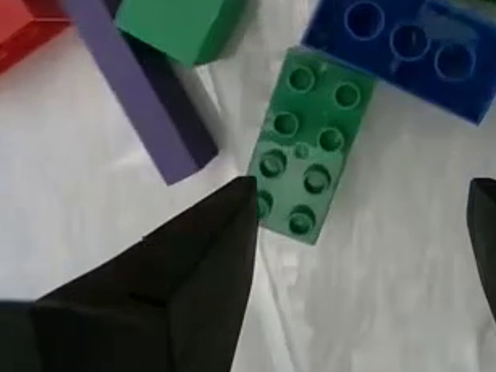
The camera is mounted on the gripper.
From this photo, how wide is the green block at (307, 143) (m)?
0.03
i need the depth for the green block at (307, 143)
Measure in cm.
18
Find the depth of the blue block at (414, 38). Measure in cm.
17
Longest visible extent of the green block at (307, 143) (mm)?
63
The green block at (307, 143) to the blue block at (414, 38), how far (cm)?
5
